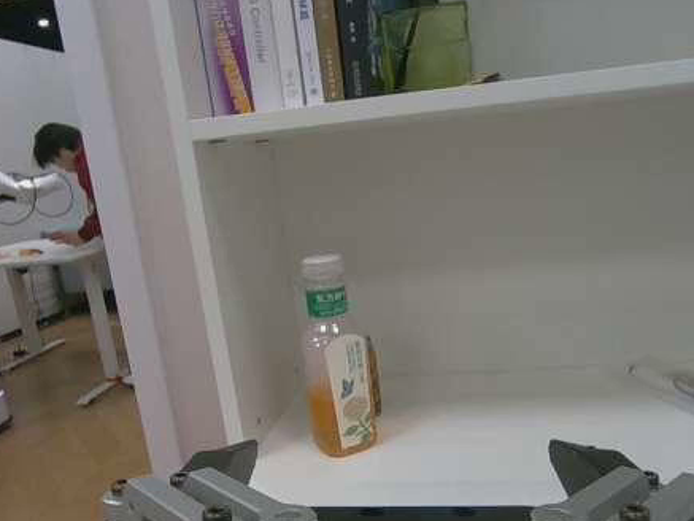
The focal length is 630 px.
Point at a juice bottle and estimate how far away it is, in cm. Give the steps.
Location: (335, 362)
Edges: (323, 254), (347, 455)
Apparent span = sqrt((347 - 323)^2 + (455 - 254)^2) = 202 px
Actual span: about 20.5 cm
Distance from the camera = focal length * actual span / apparent span = 630 * 20.5 / 202 = 63.9 cm
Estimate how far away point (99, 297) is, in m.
3.199
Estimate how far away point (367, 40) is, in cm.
58.3
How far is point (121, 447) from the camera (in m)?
2.548
